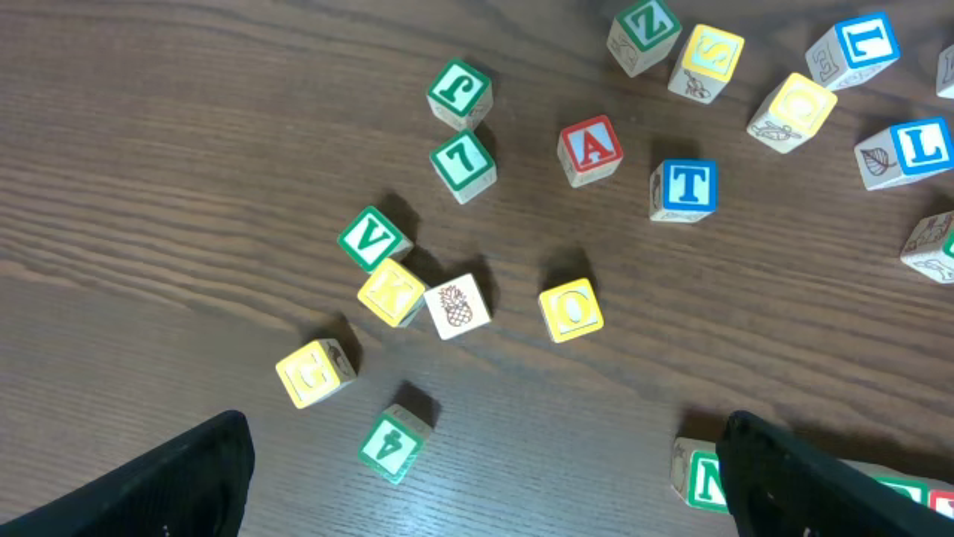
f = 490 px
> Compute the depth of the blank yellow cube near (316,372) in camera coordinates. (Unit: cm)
About 28.0 cm from the camera.
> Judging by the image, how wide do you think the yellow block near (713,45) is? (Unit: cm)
Around 3.0 cm across.
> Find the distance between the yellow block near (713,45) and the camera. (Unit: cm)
I'd estimate 28.6 cm.
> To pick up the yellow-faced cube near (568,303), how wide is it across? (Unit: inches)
Just about 1.2 in.
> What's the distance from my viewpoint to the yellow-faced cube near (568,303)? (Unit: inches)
Roughly 10.8 in from the viewpoint.
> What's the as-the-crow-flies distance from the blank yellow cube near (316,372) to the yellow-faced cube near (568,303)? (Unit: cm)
I'd say 15.0 cm.
